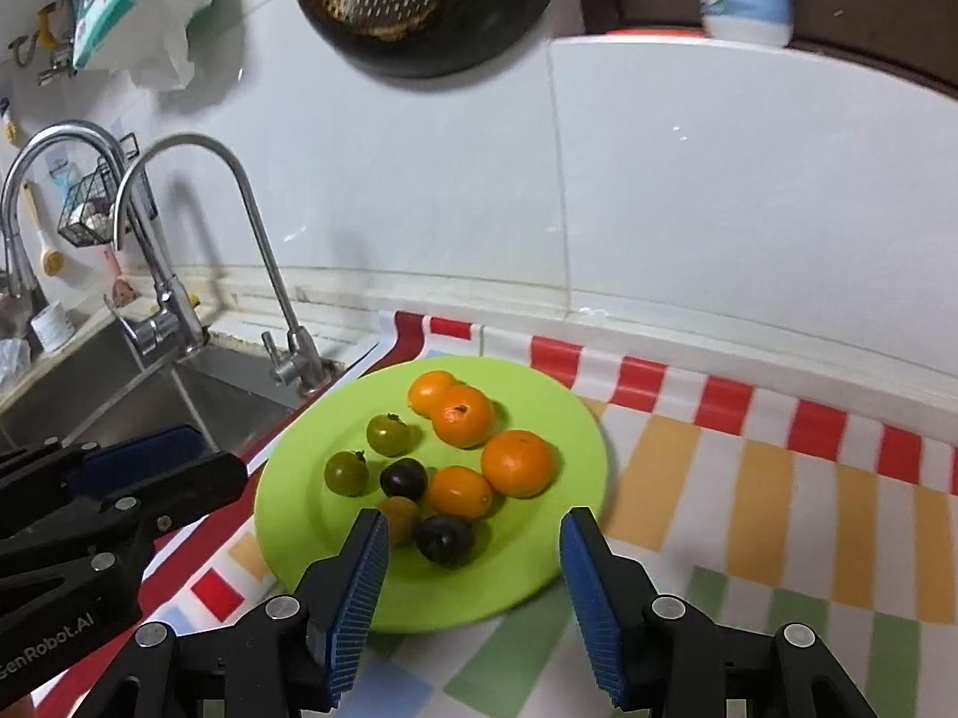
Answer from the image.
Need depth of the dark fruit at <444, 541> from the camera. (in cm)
21.9
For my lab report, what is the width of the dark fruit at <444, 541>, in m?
0.031
